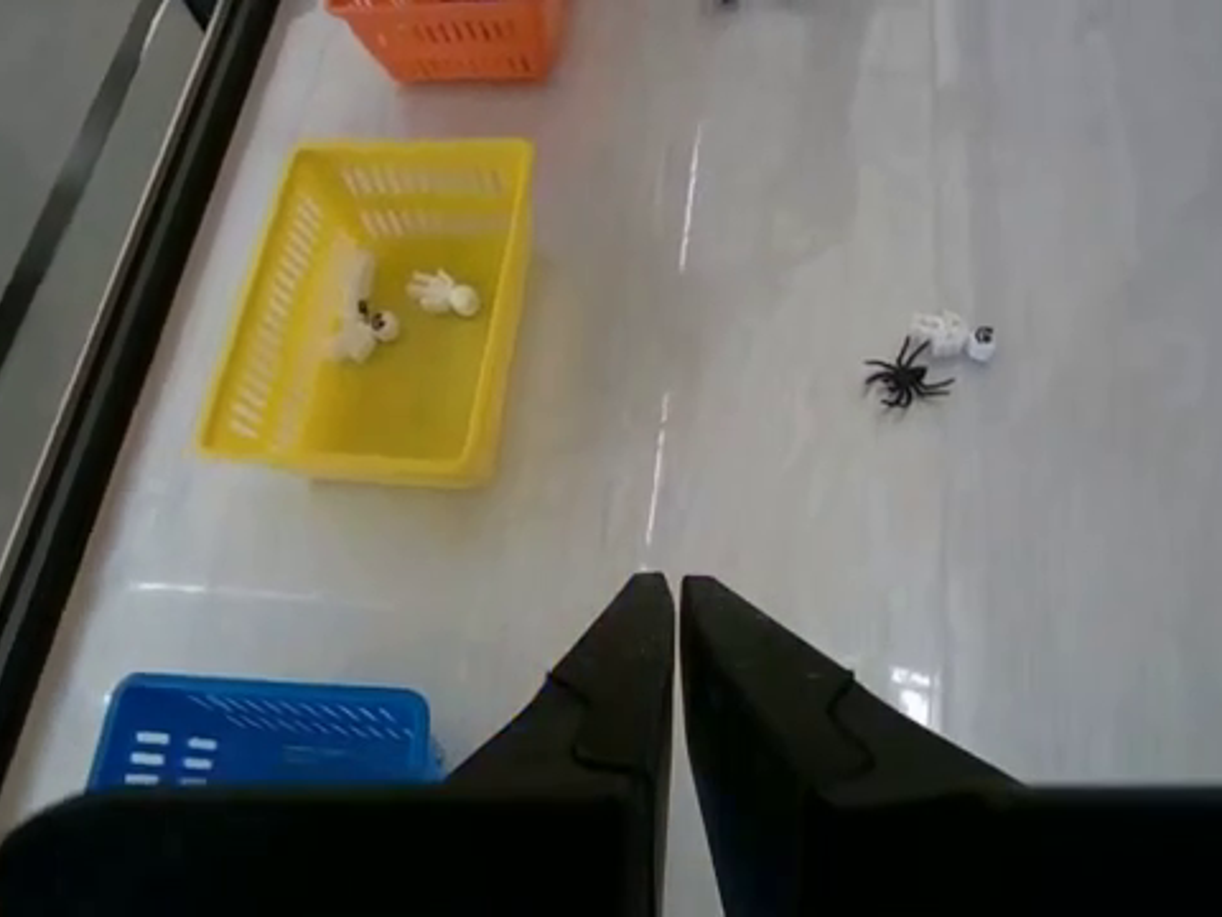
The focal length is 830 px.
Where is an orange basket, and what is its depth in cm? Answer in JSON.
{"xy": [416, 42], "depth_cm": 41.3}
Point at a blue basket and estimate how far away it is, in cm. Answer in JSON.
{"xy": [199, 729], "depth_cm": 30.2}
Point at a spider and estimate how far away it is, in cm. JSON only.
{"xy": [907, 383], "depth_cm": 33.9}
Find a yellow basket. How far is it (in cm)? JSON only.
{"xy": [393, 419], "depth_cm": 36.8}
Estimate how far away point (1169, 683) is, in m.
0.284
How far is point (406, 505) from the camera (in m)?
0.355
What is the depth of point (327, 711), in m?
0.282
